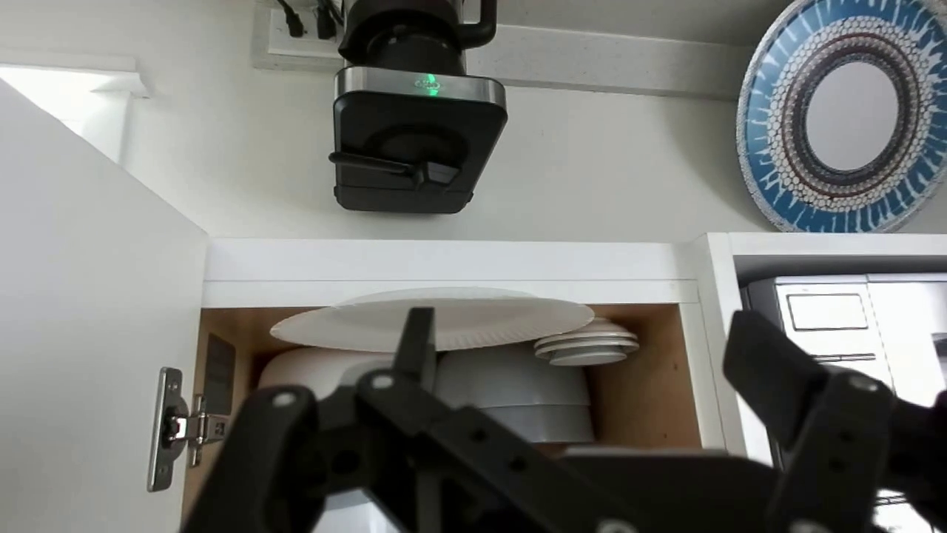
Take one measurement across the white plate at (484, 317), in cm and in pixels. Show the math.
True size ~ 23.6 cm
Opposite edges: (277, 323), (593, 315)
Size in pixels = sqrt((593 - 277)**2 + (323 - 315)**2) = 316 px
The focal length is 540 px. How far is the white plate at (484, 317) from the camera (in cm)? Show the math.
Depth = focal length * true size / size in pixels = 540 * 23.6 / 316 = 40.3 cm
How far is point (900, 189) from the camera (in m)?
0.901
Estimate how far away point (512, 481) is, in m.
0.080
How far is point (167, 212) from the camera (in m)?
0.313
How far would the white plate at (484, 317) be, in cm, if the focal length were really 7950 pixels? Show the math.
Depth = focal length * true size / size in pixels = 7950 * 23.6 / 316 = 593.7 cm
